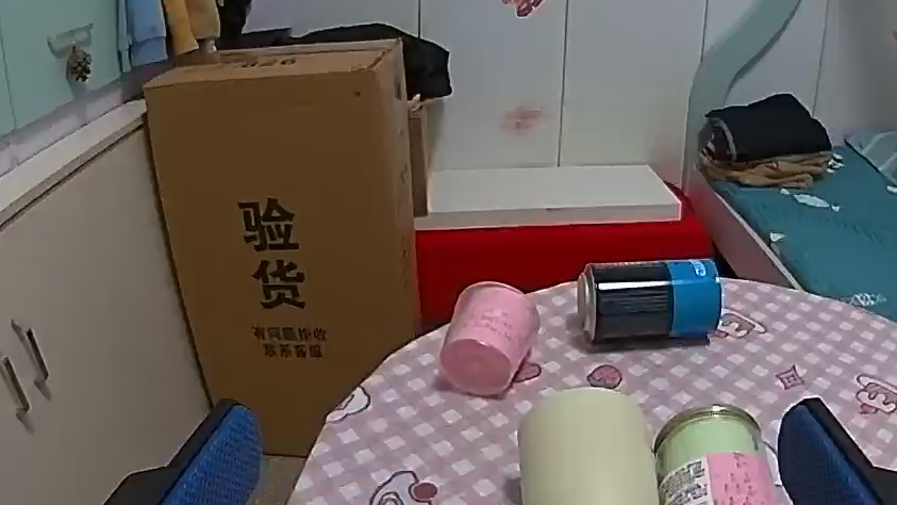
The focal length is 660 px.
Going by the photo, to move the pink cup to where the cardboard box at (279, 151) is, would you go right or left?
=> left
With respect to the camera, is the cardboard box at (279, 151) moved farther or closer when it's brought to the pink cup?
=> closer
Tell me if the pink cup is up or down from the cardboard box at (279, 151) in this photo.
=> down
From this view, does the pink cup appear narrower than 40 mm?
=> nope
